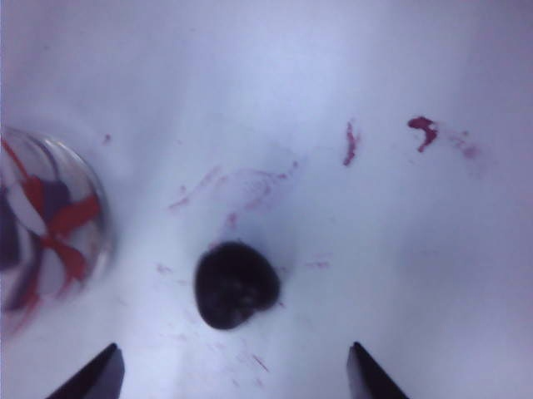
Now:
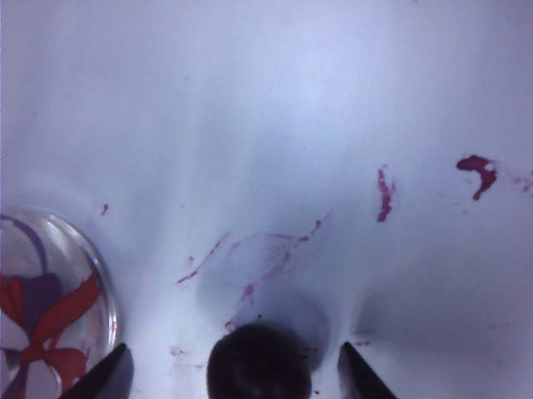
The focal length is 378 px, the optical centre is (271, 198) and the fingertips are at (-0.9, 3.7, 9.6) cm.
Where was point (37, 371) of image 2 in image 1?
[50, 256]
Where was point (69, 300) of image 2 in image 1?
[76, 208]
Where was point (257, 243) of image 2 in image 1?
[242, 178]
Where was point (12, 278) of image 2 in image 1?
[33, 176]
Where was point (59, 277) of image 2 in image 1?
[68, 187]
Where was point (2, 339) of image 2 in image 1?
[26, 221]
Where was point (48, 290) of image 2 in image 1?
[60, 194]
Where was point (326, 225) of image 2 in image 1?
[301, 166]
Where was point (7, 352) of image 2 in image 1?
[29, 233]
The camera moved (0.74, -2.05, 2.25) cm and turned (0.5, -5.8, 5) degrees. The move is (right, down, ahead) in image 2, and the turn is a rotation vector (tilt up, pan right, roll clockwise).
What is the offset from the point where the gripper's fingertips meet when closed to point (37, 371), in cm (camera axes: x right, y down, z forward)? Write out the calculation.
Same point in image 1: (50, 256)
Lens distortion: small
Without the rotation = (50, 256) rotated by (-0.5, 5.8, -5) degrees = (104, 273)
Disparity in y = 273 - 371 = -98 px
Pixels from centre = 273 - 198 = 75 px
Depth = (focal length · move down - pixels from centre · move ahead) / disparity = (378 · (-2.05) - 75 · 2.25) / (-98) = (-774.9 - 168.75) / (-98) = -943.65 / (-98) = 9.6 cm
Right of the camera = (x - centre x) · depth / focal length = (37 - 271) · 9.6 / 378 = -5.9 cm
Down from the camera = (y - centre y) · depth / focal length = (371 - 198) · 9.6 / 378 = 4.4 cm
From the fingertips = (right, down, depth) - fingertips = (-5.9, 4.4, 9.6) - (-0.9, 3.7, 9.6) = (-5.0, 0.7, 0.0) cm
Would the fingertips close on that exact spot? no
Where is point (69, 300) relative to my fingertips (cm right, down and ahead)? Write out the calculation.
Same point in image 1: (76, 208)
Lens distortion: small
Without the rotation = (76, 208) rotated by (-0.5, 5.8, -5) degrees = (124, 225)
Disparity in y = 225 - 300 = -75 px
Pixels from centre = 225 - 198 = 27 px
Depth = (focal length · move down - pixels from centre · move ahead) / disparity = (378 · (-2.05) - 27 · 2.25) / (-75) = (-774.9 - 60.75) / (-75) = -835.65 / (-75) = 11.1 cm
Right of the camera = (x - centre x) · depth / focal length = (69 - 271) · 11.1 / 378 = -5.9 cm
Down from the camera = (y - centre y) · depth / focal length = (300 - 198) · 11.1 / 378 = 3.0 cm
From the fingertips = (right, down, depth) - fingertips = (-5.9, 3.0, 11.1) - (-0.9, 3.7, 9.6) = (-5.0, -0.7, 1.5) cm
Would the fingertips close on that exact spot? no
